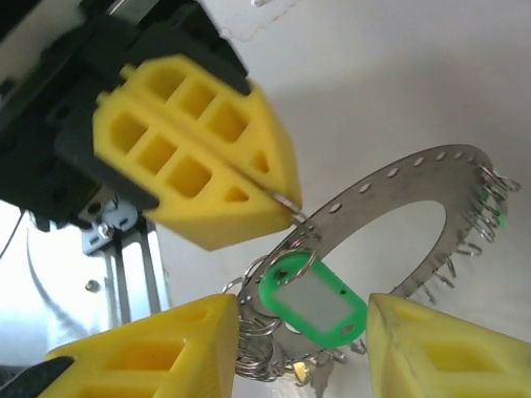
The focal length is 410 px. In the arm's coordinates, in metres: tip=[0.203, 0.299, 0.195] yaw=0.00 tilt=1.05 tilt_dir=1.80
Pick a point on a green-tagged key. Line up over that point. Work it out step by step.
Green-tagged key: at (331, 309)
Where the gripper would land: (413, 376)
Gap right in the image ~ -0.005 m
Gap up in the image ~ 0.009 m
Image right, in the arm's axes = (cos(yaw), sin(yaw)) = (cos(0.00), sin(0.00)) = (1.000, 0.000)
Image up, in the arm's axes = (-sin(yaw), cos(yaw)) = (0.000, 1.000)
Move = gap right * image right + gap up * image up = -0.005 * (1.000, 0.000) + 0.009 * (0.000, 1.000) = (-0.005, 0.009) m
Target = tip + move = (0.203, 0.299) + (-0.005, 0.009) = (0.198, 0.308) m
Distance to move = sqrt((-0.005)**2 + 0.009**2) = 0.010 m
Lined up before moving (within 0.02 m)? 0.010 < 0.02, so yes
